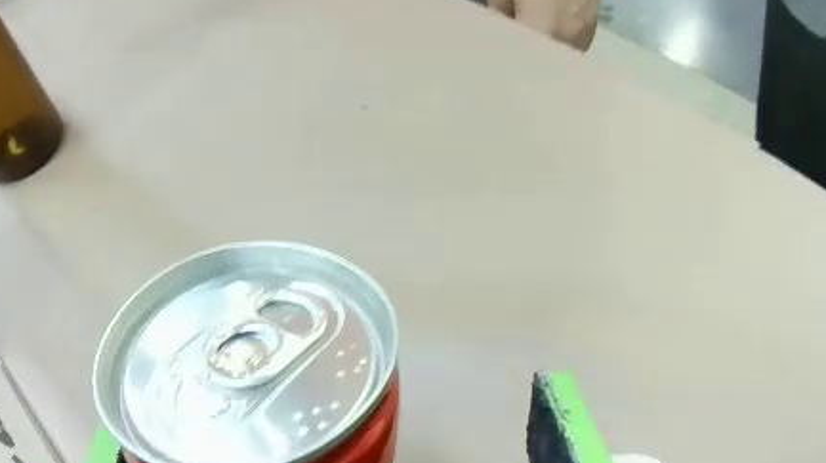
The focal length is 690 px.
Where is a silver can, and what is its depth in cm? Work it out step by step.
Position in the image: (252, 355)
Opposite edges: (96, 362), (395, 362)
Apparent size = 395 - 96 = 299 px
Real size ≈ 5.0 cm
Distance from the camera = focal length × real size / apparent size = 690 × 5.0 / 299 = 11.5 cm
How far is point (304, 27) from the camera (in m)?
0.374
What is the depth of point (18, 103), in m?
0.320
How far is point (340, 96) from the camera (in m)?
0.332
